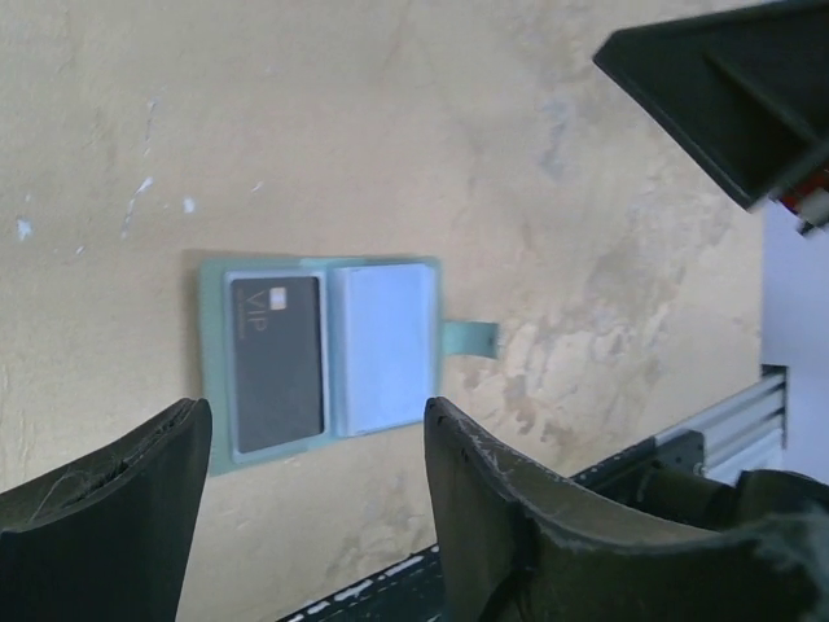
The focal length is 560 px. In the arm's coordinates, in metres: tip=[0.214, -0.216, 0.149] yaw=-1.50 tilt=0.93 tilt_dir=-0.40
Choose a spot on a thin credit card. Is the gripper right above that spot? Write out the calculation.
Thin credit card: at (277, 303)
Going straight down, the gripper lands at: (174, 359)
Gap right in the picture ≈ 0.048 m
Gap up in the picture ≈ 0.027 m
Picture right, in the arm's axes = (cos(yaw), sin(yaw)) = (cos(-1.50), sin(-1.50)) = (0.071, -0.997)
Picture up, in the arm's axes = (-sin(yaw), cos(yaw)) = (0.997, 0.071)
Move = gap right × picture right + gap up × picture up = 0.048 × (0.071, -0.997) + 0.027 × (0.997, 0.071) = (0.030, -0.046) m
New position = tip + move = (0.214, -0.216) + (0.030, -0.046) = (0.244, -0.262) m
Length of the move = √(0.030² + (-0.046)²) = 0.055 m
Lined up (within 0.02 m)? 0.055 ≥ 0.02, so no
